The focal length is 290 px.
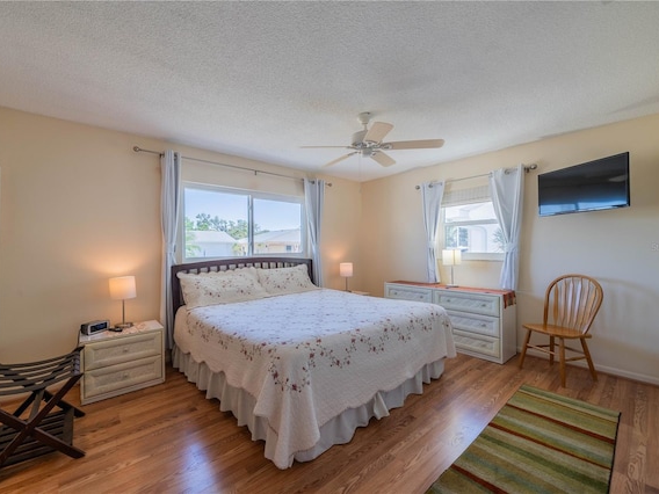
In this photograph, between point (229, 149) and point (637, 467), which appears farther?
point (229, 149)

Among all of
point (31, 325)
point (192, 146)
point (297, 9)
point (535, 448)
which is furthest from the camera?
point (192, 146)

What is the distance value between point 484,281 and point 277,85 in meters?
3.45

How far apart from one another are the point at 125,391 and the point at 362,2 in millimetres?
3392

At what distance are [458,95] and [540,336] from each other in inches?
114

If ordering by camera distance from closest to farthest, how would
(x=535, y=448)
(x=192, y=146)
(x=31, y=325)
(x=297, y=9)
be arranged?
(x=297, y=9) < (x=535, y=448) < (x=31, y=325) < (x=192, y=146)

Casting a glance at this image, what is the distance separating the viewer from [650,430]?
2.10 m

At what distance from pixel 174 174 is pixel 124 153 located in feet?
1.65

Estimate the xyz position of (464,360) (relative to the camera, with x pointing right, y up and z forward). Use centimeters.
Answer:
(155, -130, 342)

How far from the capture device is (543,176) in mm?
3282

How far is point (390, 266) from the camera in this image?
5041mm

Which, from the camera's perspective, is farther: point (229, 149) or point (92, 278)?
point (229, 149)

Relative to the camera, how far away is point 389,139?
3.35 meters

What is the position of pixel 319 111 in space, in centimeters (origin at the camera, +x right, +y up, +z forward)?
(-10, 122, 264)

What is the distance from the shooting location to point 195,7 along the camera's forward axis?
1481 mm

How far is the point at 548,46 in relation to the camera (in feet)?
6.03

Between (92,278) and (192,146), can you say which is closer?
(92,278)

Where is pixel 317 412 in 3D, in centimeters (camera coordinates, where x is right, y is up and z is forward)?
(-8, -101, 178)

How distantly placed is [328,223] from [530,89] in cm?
319

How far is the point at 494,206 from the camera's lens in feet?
12.2

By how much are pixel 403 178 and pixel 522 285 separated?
2.31 metres

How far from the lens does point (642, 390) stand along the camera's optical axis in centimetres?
270

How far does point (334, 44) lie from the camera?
5.81ft
